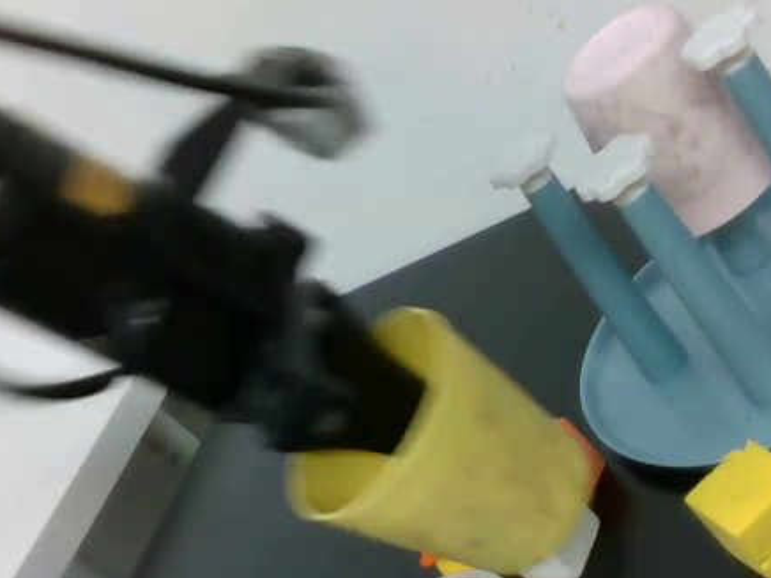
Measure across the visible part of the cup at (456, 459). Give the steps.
True size ≈ 7.2 cm
Opposite edges: (401, 547), (508, 378)
Apparent size = √((508 - 401)² + (547 - 378)²) = 200 px
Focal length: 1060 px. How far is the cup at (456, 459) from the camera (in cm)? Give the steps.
Depth = focal length × true size / apparent size = 1060 × 7.2 / 200 = 38.2 cm
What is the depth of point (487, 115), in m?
0.615
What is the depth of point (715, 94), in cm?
39.0
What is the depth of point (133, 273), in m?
0.320
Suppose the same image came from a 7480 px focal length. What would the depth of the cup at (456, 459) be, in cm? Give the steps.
Depth = focal length × true size / apparent size = 7480 × 7.2 / 200 = 269.3 cm
